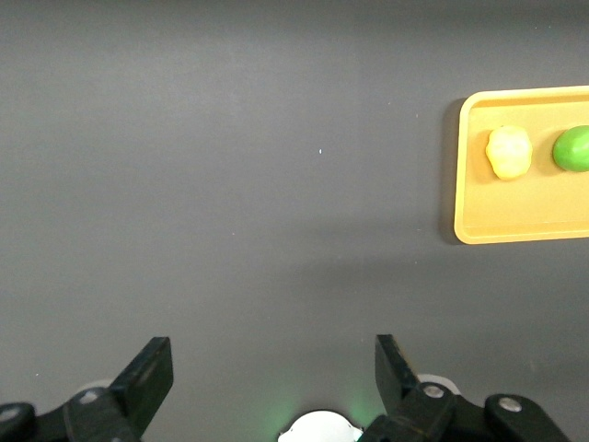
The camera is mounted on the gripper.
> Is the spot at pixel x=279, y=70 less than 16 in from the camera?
no
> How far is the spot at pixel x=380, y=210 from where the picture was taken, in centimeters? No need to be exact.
66 cm
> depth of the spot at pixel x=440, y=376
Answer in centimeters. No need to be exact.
75 cm
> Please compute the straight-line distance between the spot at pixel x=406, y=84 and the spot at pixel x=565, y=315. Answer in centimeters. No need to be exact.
57 cm
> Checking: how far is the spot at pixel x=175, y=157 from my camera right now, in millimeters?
631 mm
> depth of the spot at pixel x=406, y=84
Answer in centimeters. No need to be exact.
61 cm
